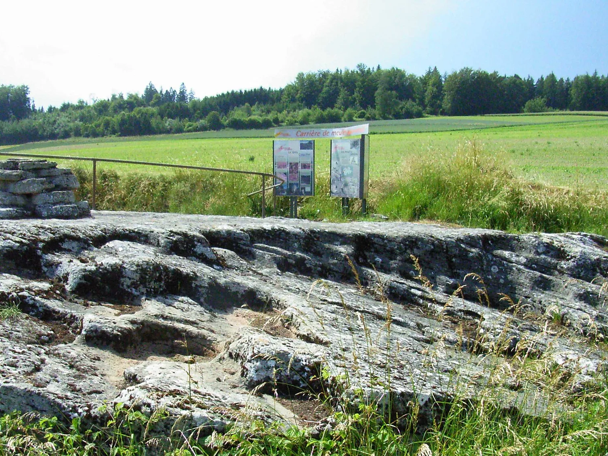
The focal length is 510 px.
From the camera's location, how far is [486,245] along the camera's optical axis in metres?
8.36

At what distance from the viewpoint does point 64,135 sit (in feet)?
128

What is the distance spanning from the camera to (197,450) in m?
2.92

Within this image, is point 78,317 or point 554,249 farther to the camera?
point 554,249

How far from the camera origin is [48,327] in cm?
402

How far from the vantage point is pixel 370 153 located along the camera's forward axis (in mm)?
26936

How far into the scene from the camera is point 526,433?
3277mm

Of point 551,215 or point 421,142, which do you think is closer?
point 551,215

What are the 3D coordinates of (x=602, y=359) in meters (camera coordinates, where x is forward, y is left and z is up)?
(4.69, -2.71, -1.19)

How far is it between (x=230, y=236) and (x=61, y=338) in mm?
2790

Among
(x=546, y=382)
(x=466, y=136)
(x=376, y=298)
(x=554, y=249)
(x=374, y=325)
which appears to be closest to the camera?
(x=546, y=382)

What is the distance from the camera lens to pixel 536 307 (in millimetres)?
7453

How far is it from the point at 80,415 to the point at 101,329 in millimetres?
937

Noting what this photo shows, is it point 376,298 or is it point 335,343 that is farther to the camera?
point 376,298

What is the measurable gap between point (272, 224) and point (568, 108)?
158 ft

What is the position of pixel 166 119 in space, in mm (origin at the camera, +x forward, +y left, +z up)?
(47554, 12961, 10263)

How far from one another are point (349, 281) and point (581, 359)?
2.72 metres

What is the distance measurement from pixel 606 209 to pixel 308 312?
32.0 ft

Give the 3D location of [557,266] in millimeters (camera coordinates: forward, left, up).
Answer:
(8344, -4097, -629)

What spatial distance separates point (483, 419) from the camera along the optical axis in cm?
317

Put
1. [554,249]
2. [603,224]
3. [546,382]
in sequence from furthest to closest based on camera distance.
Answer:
[603,224] > [554,249] > [546,382]

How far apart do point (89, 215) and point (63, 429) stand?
4.42 meters

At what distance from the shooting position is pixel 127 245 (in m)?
5.37
